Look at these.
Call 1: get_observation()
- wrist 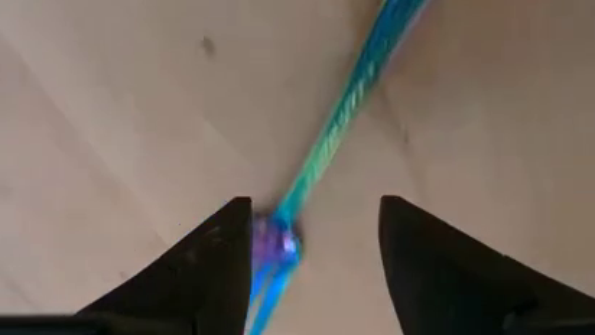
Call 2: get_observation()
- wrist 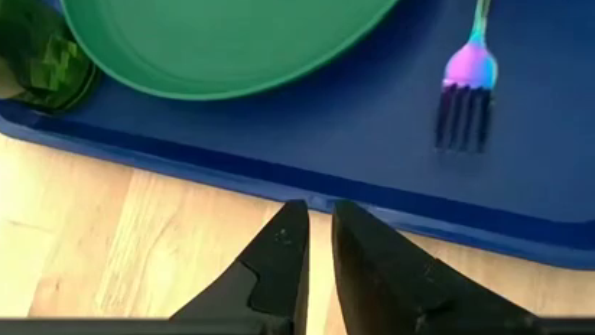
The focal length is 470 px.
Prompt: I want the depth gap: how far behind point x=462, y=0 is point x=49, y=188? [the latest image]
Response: 5.5 centimetres

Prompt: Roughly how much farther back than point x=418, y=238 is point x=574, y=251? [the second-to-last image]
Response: 4.4 centimetres

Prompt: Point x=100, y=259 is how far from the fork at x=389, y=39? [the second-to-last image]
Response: 13.0 centimetres

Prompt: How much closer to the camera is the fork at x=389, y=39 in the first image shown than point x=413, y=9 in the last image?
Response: 15.5 centimetres

